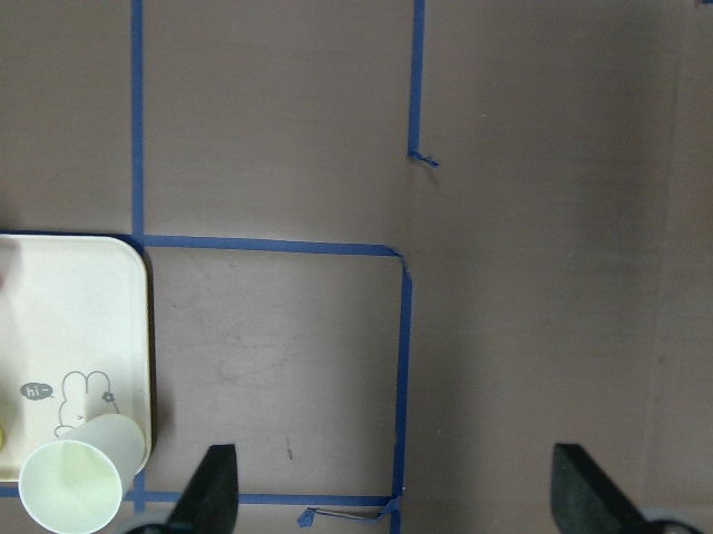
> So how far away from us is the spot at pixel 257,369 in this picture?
44.2 centimetres
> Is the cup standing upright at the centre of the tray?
No, the cup is lying on its side over the lower edge of the tray.
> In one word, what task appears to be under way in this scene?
Unclear
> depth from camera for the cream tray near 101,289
43.1 centimetres
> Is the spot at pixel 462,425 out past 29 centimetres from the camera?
yes
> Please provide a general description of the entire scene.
A brown, cardboard-like surface is marked with lines of blue tape, some of which have loose or frayed ends. On the left, a pale tray bearing a simple rabbit drawing is partly in view, with a light-coloured cup lying on its side over its lower edge. Two dark gripper fingers are visible along the bottom of the image.
